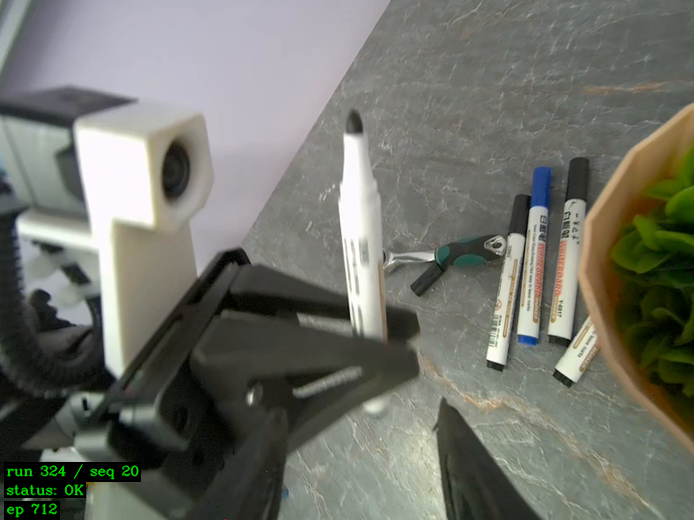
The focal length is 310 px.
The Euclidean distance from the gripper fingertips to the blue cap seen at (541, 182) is 247 millimetres.
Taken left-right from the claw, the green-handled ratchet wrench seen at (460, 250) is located 93 millimetres right.
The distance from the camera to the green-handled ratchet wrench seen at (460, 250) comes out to 286 millimetres.
